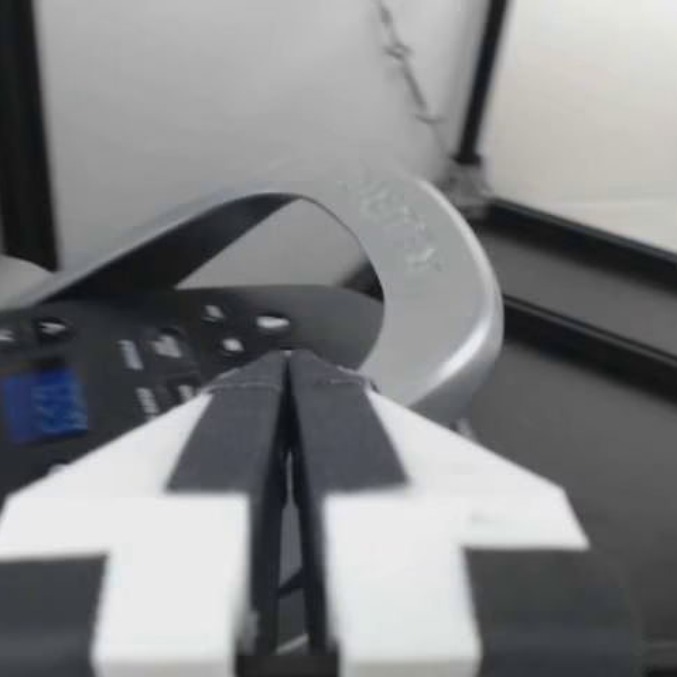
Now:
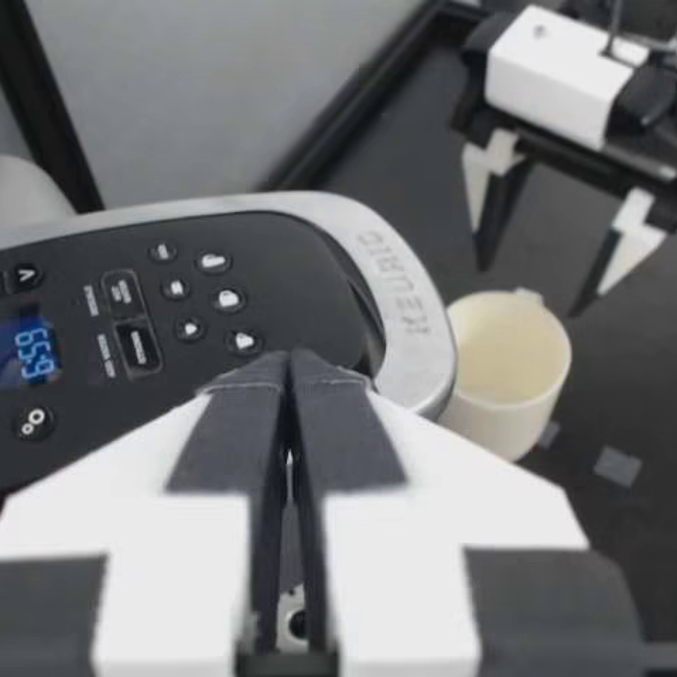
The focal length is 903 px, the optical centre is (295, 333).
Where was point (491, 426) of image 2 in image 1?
hidden
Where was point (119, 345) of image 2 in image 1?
[166, 399]
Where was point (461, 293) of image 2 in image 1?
hidden
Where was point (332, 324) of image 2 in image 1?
hidden
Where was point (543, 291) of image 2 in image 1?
hidden
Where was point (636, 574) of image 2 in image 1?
out of view
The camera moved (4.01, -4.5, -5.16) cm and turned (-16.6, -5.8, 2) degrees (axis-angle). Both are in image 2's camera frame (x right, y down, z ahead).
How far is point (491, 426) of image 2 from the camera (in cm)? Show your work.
Match in image 1: hidden, so can't triangulate
Depth by eye ≈ 47.1 cm
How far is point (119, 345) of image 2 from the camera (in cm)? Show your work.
Match in image 1: (166, 399)
Lens distortion: small
Corrected for the turn = (166, 399) rotated by (16.6, 5.8, -2) degrees = (255, 138)
Shift in y = 138 - 345 = -207 px
Pixels from centre = 138 - 333 = -195 px
Depth = (focal length × move down - pixels from centre × move ahead) / shift = (903 × (-4.5) - (-195) × (-5.16)) / (-207) = (-4063.5 - 1006.2) / (-207) = -5069.7 / (-207) = 24.5 cm
